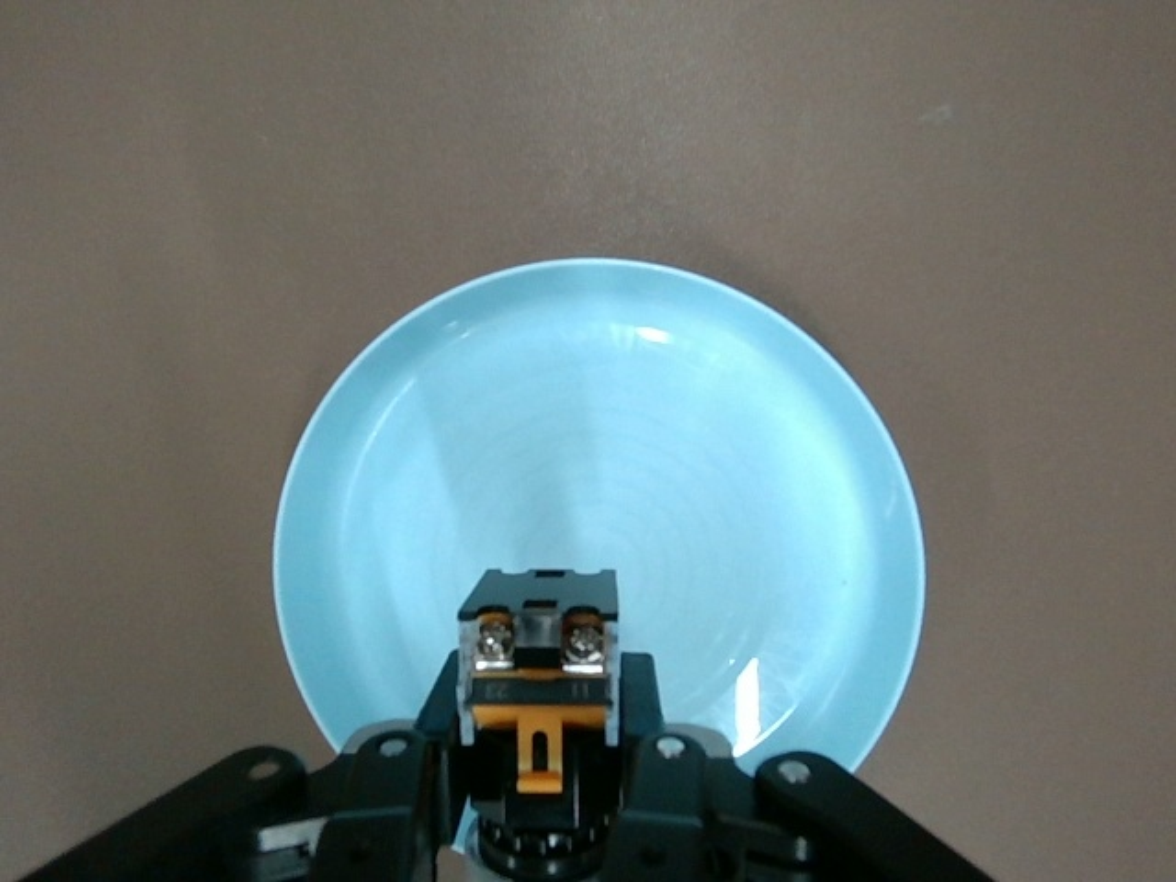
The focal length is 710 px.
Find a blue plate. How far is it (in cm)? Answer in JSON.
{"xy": [627, 418], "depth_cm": 21.2}
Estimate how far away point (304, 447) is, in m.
0.204
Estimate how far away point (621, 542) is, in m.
0.217
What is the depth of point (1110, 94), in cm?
19.7
